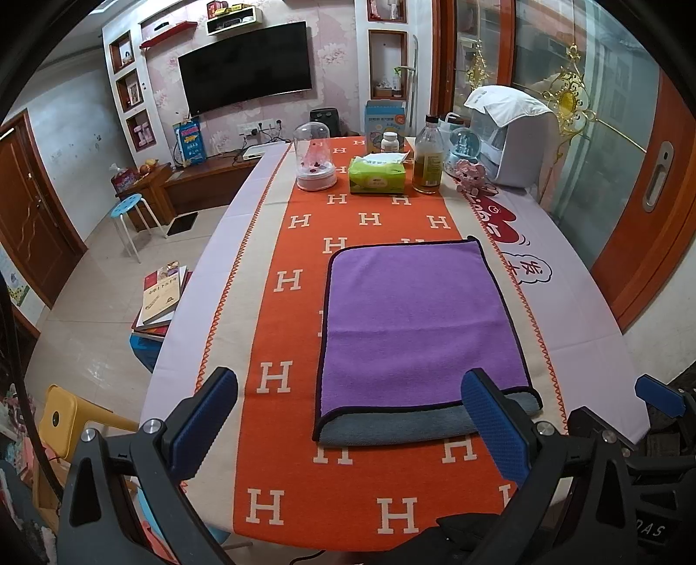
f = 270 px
In camera coordinates, pixel column 138, row 251 has a depth of 1.823 metres.
In camera coordinates, pixel column 163, row 262 has a depth of 1.701 metres.
In camera coordinates, pixel column 317, row 460 has a depth of 0.268 metres.
In camera coordinates, pixel column 224, row 294 has a depth of 0.441 metres.
In camera coordinates, pixel column 539, row 217 has a depth of 0.573 metres.
In camera coordinates, pixel column 229, row 391 has a depth of 0.102 metres.
Measured in 3D, the distance from pixel column 224, row 294 to pixel column 229, row 391 is 0.380 metres.
In this image, the depth of pixel column 350, row 146 is roughly 0.867 metres.
